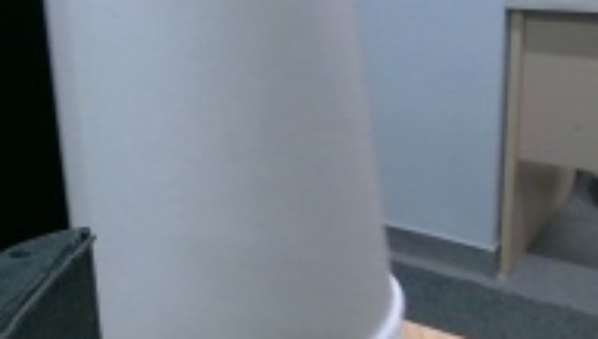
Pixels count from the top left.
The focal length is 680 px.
Compute the norm of the vector from pixel (577, 85) to pixel (506, 172). I need it in cm. Return JSON.
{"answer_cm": 26}
From the camera, how far is pixel (506, 172)? I need it in cm. Return JSON.
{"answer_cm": 160}
I want to know how far pixel (453, 191) is from pixel (325, 234). I need it in cm. Return JSON.
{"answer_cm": 158}
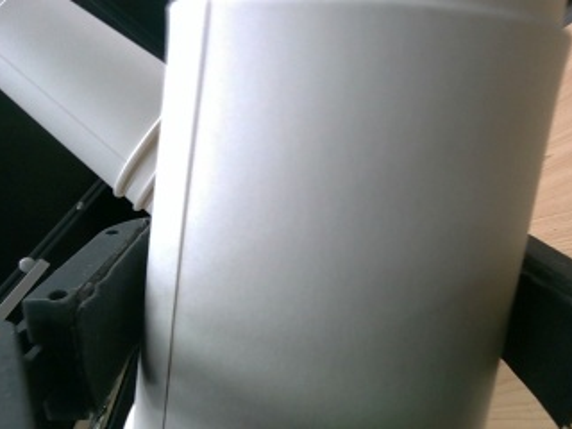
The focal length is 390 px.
Compute the norm of the vector from pixel (72, 190) to pixel (272, 395). I need it in cm. Return JSON.
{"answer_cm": 143}
From the camera, how far is pixel (272, 395)? I need it in cm. Return JSON.
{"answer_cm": 6}
I want to know how far pixel (256, 367) is from pixel (99, 263). I need it in cm. Return JSON.
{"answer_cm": 4}
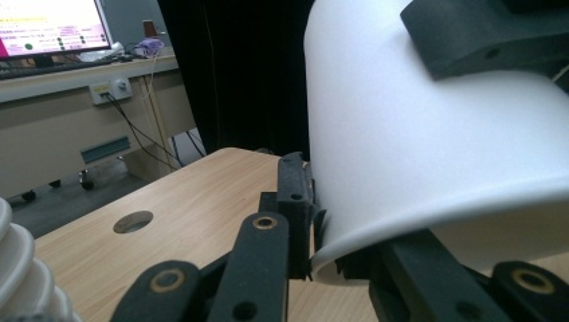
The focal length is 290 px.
Compute the norm of the vector from pixel (26, 205) to pixel (43, 209). I need it in cm. Return JSON.
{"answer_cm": 16}
From the camera, how far is pixel (176, 144)? I need it in cm. Return JSON.
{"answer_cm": 172}
I want to know how far pixel (176, 144) is from pixel (545, 223). I need it in cm. Return JSON.
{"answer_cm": 177}
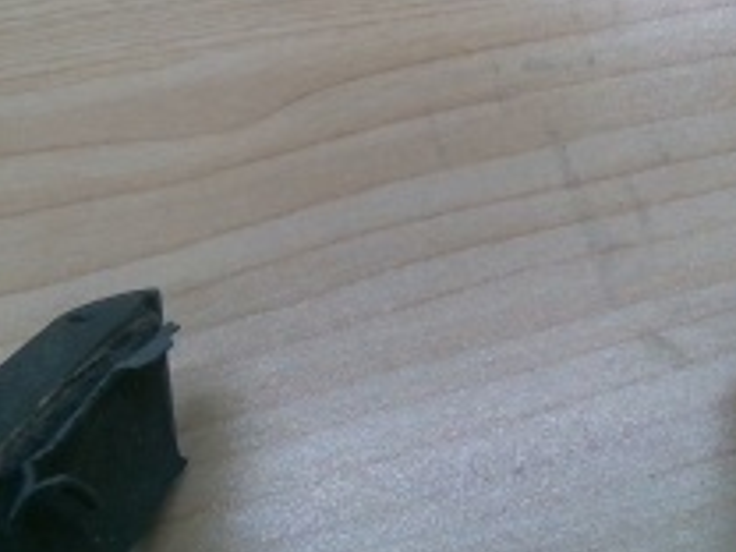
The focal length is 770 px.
Compute the norm of the vector from pixel (115, 362) to pixel (642, 550). I need it in cm. Return JSON.
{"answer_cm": 7}
From the camera, how far is pixel (118, 37)? I need it in cm. Return JSON.
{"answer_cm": 14}
I want to know how far pixel (153, 380) is from pixel (118, 37). I need it in cm. Return JSON.
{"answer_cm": 8}
